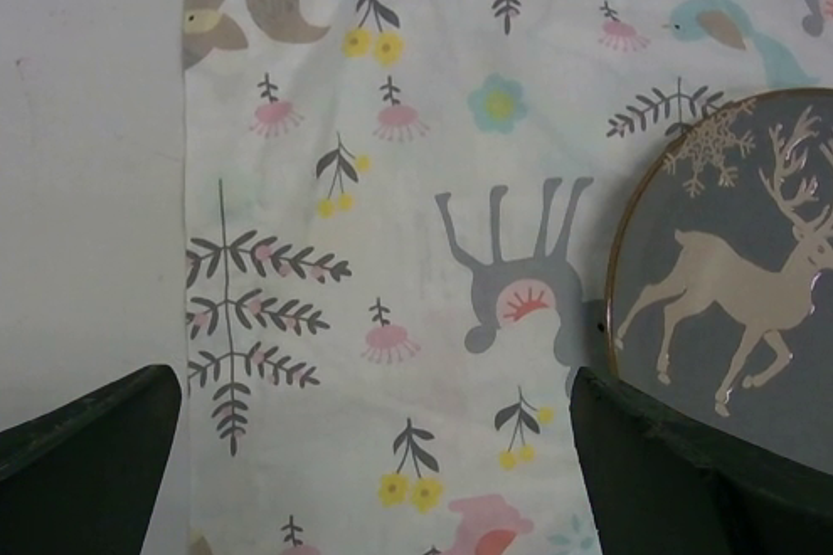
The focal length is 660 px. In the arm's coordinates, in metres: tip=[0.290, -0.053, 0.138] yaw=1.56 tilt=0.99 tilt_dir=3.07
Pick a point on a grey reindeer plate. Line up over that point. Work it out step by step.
Grey reindeer plate: pixel (768, 298)
Spot straight below the gripper: (357, 378)
Error right in the image ≈ 0.188 m
Error up in the image ≈ 0.035 m
Image right, in the arm's axes = (cos(yaw), sin(yaw)) = (cos(1.56), sin(1.56)) = (0.011, 1.000)
Image up, in the arm's axes = (-sin(yaw), cos(yaw)) = (-1.000, 0.011)
Move = error right * image right + error up * image up = 0.188 * (0.011, 1.000) + 0.035 * (-1.000, 0.011) = (-0.033, 0.188) m
Goal = tip + move = (0.290, -0.053) + (-0.033, 0.188) = (0.257, 0.135) m
Length of the move = sqrt((-0.033)^2 + 0.188^2) = 0.191 m
Lined up to begin with (within 0.02 m)? 0.191 >= 0.02, so no
